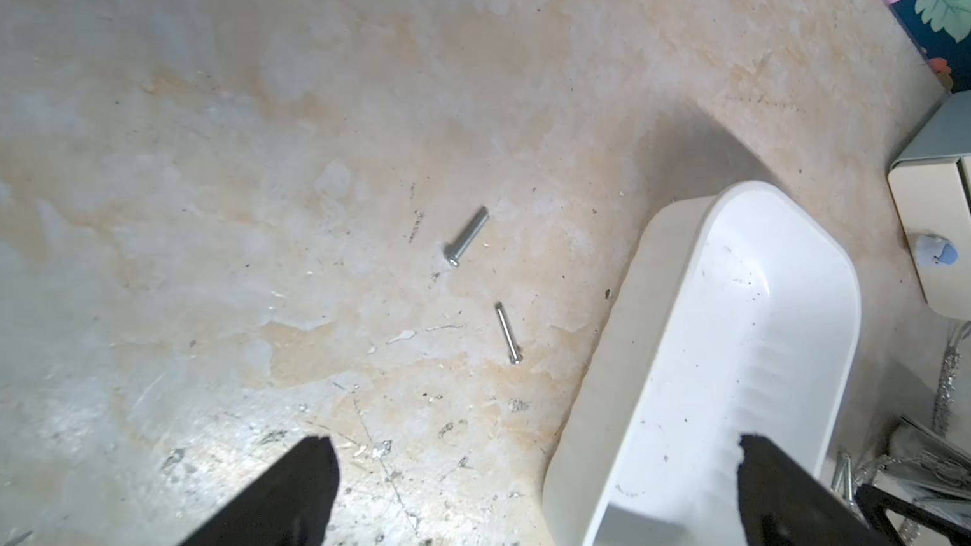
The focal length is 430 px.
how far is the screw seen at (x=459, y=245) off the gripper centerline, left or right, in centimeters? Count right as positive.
-4.9
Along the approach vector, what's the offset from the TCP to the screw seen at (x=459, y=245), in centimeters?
13.9
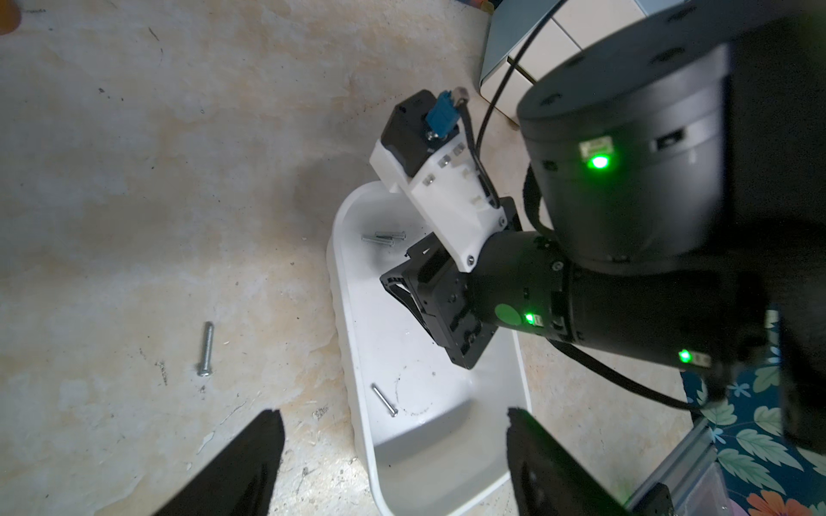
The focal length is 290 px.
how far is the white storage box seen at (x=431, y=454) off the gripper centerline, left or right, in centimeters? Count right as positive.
2.7
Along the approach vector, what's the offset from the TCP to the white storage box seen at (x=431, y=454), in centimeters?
9.9
